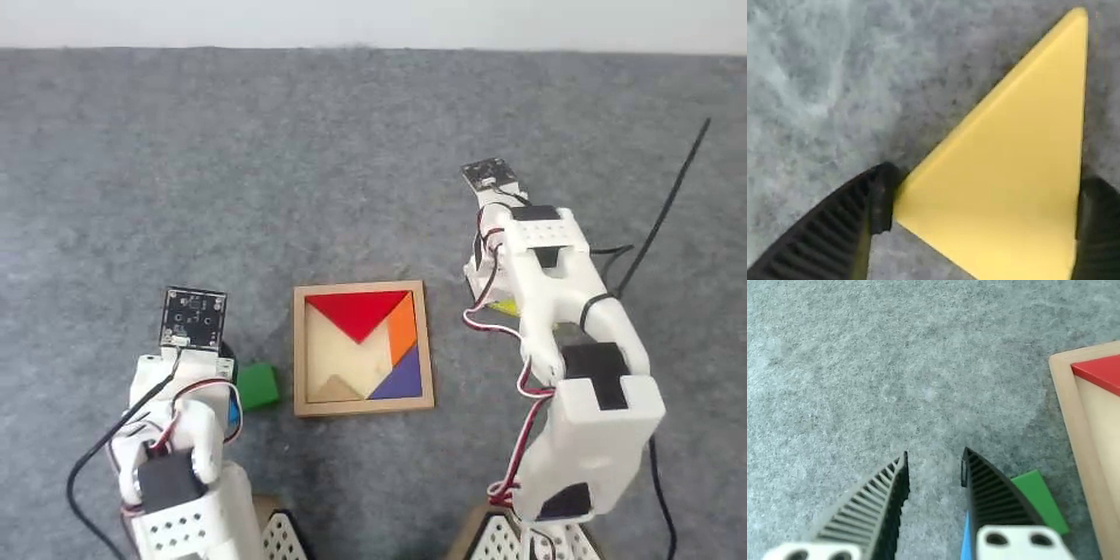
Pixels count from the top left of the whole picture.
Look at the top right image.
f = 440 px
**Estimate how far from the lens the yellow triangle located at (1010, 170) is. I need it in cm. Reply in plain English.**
The yellow triangle located at (1010, 170) sits 10.5 cm from the camera.

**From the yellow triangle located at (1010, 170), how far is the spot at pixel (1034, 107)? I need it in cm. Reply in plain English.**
The direct distance between the yellow triangle located at (1010, 170) and the spot at pixel (1034, 107) works out to 1.7 cm.

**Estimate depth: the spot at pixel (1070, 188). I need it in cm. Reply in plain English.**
From the viewpoint of this photo, the spot at pixel (1070, 188) is 10.6 cm away.

